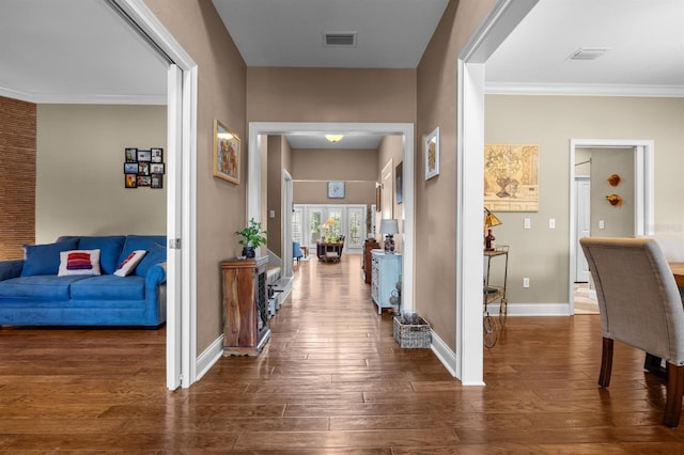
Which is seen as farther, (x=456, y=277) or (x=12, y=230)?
(x=12, y=230)

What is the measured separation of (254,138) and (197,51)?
1356mm

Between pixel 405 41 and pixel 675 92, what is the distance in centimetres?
364

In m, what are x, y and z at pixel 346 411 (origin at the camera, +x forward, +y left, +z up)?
(2.10, -0.03, -1.07)

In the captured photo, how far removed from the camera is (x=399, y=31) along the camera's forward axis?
328cm

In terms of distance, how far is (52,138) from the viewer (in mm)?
5012

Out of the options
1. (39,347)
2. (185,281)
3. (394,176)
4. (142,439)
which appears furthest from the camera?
(394,176)

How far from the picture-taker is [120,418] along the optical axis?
204 cm

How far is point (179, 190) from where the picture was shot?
8.01 feet

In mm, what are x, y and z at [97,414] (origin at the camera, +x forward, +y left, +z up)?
(2076, 1403, -1078)

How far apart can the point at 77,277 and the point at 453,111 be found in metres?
4.28

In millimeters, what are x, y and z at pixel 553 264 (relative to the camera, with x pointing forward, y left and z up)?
(4457, -2603, -455)

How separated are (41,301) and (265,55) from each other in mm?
3481

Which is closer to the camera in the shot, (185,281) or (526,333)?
(185,281)

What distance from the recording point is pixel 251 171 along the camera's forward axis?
3875 mm

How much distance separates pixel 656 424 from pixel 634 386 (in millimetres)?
562

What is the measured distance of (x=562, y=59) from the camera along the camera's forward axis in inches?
149

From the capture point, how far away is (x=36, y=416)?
6.77ft

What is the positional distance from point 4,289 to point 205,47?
3352 millimetres

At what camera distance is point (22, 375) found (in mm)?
2646

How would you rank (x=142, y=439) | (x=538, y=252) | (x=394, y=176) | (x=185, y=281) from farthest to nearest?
(x=394, y=176), (x=538, y=252), (x=185, y=281), (x=142, y=439)

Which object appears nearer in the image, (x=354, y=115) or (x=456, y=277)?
(x=456, y=277)

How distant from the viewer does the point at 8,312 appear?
3785 mm
